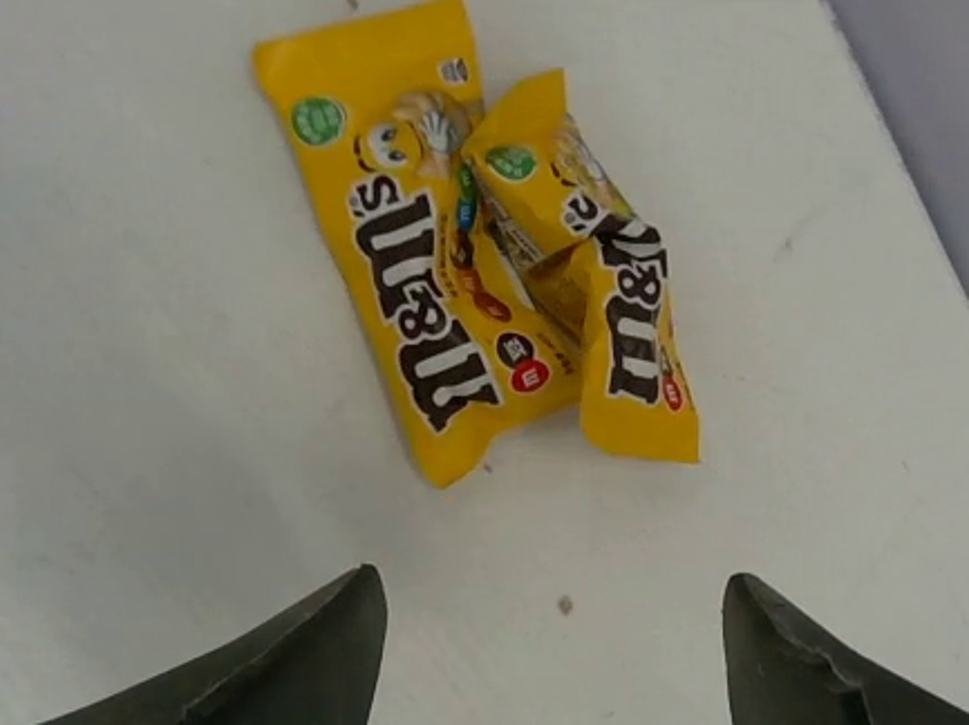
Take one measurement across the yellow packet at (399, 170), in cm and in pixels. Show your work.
Physical size ~ 13.5 cm
Edges: (354, 20), (485, 448)
Size in the image = sqrt((485 - 354)**2 + (448 - 20)**2) = 448 px
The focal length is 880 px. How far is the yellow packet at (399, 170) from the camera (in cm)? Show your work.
Depth = focal length * physical size / size in the image = 880 * 13.5 / 448 = 26.5 cm
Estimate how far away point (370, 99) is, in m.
0.262
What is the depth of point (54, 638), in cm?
25.1
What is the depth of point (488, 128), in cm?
26.1
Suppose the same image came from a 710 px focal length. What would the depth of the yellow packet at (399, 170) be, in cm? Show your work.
Depth = focal length * physical size / size in the image = 710 * 13.5 / 448 = 21.4 cm
